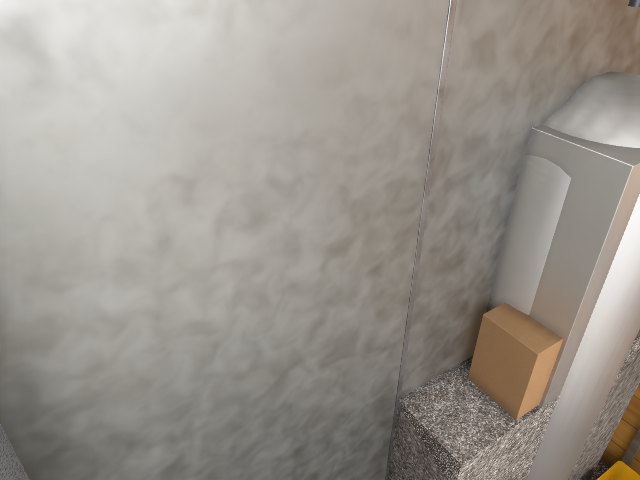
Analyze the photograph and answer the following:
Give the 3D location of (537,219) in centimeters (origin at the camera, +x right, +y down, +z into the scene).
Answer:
(47.9, -4.5, 114.5)

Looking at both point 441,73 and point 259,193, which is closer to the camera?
point 259,193

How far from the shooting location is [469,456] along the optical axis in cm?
120.0

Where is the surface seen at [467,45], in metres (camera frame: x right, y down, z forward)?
(0.248, -0.327, 0.875)

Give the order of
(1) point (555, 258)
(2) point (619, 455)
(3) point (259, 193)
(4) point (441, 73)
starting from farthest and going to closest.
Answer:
(2) point (619, 455) > (1) point (555, 258) > (4) point (441, 73) > (3) point (259, 193)

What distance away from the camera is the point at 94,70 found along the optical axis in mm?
571

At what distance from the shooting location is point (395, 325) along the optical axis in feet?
3.809

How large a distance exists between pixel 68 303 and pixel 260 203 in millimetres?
296

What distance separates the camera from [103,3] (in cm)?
54.6

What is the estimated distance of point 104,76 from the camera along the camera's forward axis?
1.902 ft

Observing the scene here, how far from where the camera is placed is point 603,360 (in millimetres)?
1289

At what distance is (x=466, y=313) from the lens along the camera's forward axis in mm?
1323

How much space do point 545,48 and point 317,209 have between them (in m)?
0.555

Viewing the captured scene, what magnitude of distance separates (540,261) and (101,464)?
97.3 cm

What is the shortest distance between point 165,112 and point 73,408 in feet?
1.515

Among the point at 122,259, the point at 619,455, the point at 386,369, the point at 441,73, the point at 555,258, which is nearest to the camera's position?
the point at 122,259

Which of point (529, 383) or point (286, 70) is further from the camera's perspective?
point (529, 383)

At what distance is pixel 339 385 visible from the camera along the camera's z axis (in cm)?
114.8

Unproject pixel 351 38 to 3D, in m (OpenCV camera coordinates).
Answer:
(0.045, -0.286, 0.739)

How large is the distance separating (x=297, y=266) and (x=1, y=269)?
0.439 metres

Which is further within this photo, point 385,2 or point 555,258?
point 555,258

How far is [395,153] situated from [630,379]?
134.5 centimetres

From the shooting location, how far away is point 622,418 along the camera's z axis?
6.849 feet
